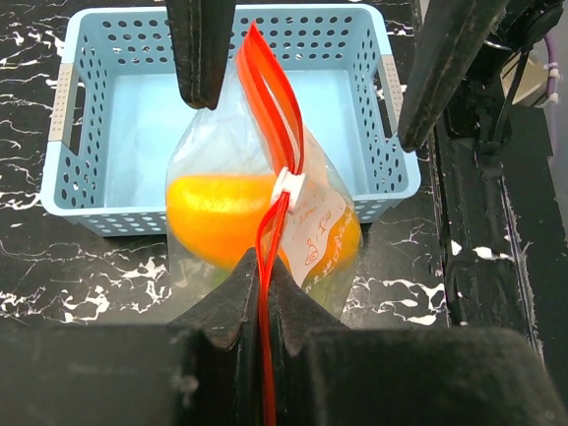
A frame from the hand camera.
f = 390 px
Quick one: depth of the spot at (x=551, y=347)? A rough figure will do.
roughly 14 inches

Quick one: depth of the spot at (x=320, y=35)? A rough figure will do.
roughly 16 inches

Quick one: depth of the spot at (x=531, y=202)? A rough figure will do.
roughly 16 inches

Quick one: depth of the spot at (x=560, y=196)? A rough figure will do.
roughly 16 inches

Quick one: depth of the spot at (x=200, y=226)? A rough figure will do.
roughly 9 inches

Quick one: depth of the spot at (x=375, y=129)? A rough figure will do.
roughly 15 inches

